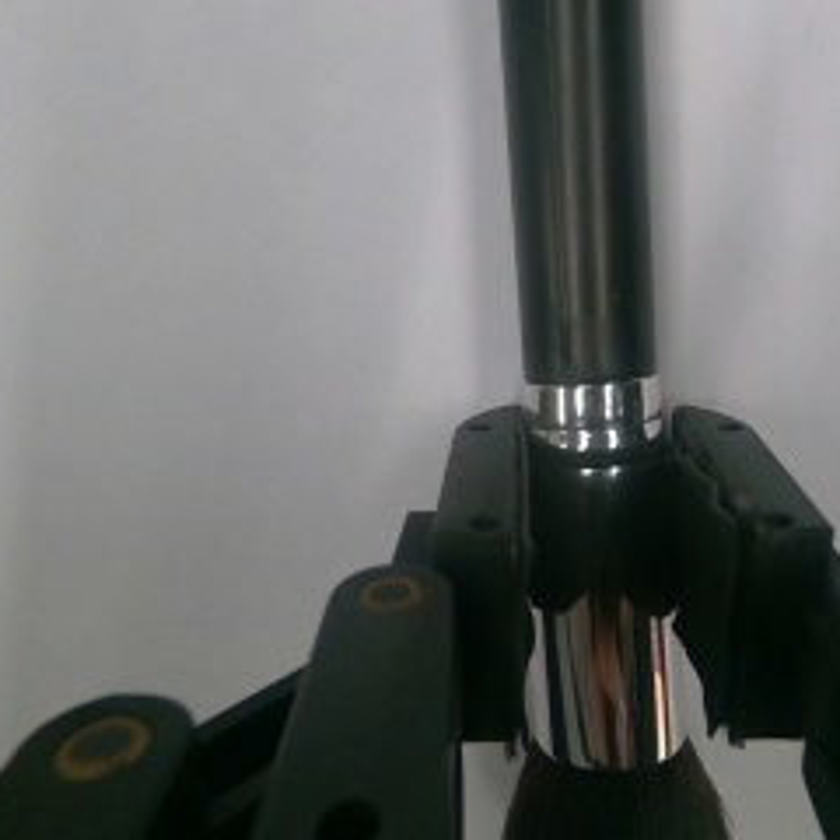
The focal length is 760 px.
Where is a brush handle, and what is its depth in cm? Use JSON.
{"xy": [575, 40], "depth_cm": 7.9}
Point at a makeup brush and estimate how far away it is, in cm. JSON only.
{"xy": [614, 782], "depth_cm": 8.6}
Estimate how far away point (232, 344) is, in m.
0.12
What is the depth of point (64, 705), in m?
0.14
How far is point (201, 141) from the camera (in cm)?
11.0
